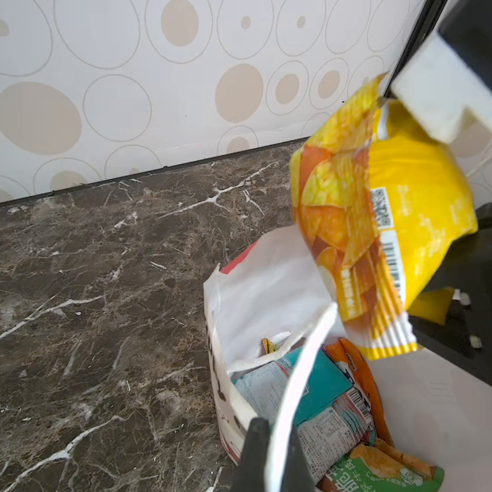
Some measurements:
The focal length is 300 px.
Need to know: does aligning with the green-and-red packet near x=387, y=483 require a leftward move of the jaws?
no
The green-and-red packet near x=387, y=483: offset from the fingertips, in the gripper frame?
107 mm to the right, 196 mm down, 94 mm forward
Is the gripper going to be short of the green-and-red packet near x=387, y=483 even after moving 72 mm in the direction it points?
yes
